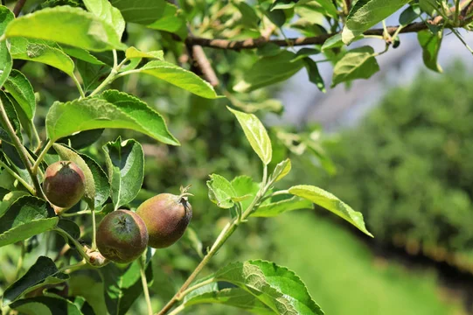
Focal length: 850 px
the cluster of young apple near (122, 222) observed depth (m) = 0.48
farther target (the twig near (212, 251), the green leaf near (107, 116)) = twig
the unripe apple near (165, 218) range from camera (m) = 0.50
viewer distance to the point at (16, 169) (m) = 0.51
